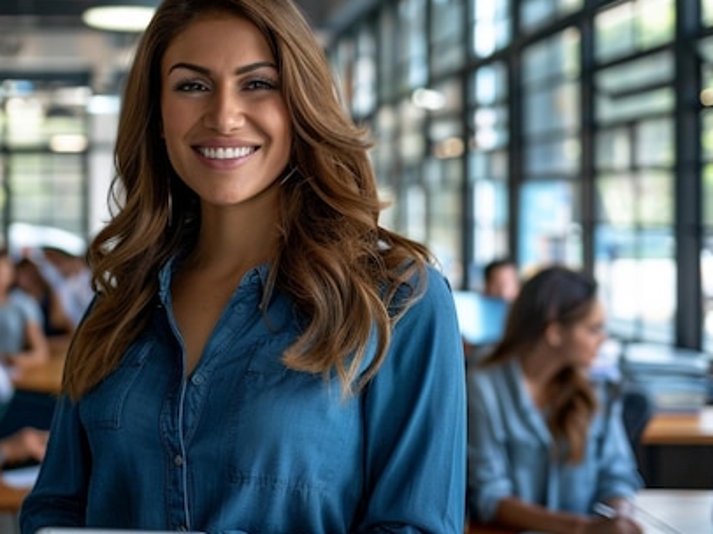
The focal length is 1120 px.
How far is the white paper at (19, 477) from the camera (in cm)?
360.4
